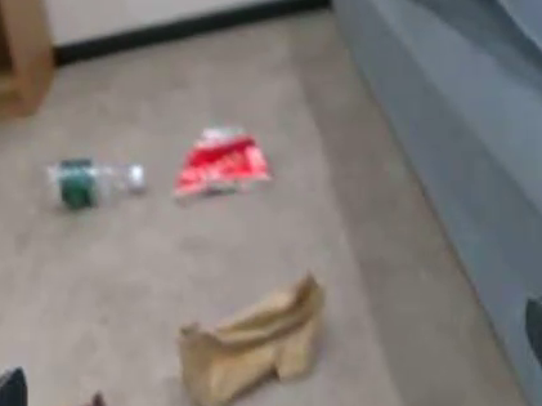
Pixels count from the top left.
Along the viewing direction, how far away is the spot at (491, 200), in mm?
651 millimetres
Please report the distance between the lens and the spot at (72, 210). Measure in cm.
111.9 centimetres
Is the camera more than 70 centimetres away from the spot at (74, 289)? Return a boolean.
true
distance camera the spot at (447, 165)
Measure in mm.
801 millimetres
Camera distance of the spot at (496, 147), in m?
0.593 metres
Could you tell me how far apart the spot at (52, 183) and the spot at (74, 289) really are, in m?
0.229 metres
